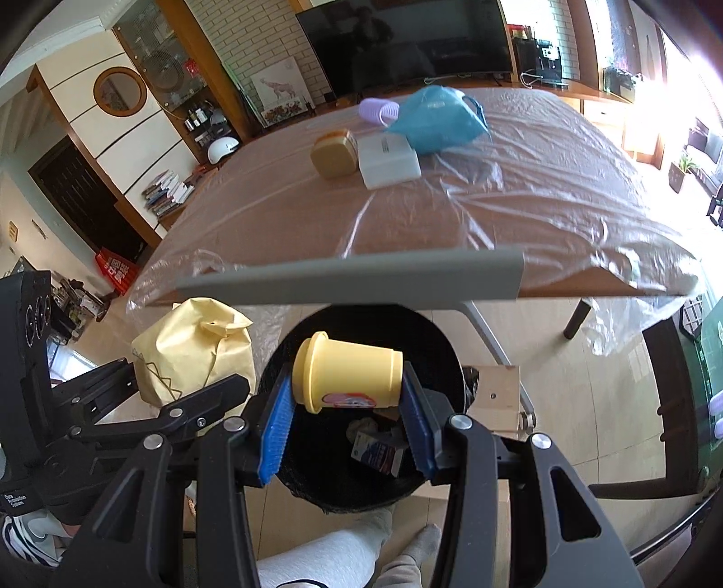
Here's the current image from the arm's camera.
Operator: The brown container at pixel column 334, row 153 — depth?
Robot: It's roughly 25.3 cm from the lens.
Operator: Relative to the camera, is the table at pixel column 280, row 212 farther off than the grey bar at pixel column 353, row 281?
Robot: Yes
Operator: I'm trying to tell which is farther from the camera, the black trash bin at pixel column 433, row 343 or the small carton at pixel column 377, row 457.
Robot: The small carton is more distant.
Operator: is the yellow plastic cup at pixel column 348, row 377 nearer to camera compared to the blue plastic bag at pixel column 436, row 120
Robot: Yes
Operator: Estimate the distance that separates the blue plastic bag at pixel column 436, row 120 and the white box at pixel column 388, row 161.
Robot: Approximately 6.2 cm.
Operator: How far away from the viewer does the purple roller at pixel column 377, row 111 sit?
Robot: 31.6 cm from the camera.
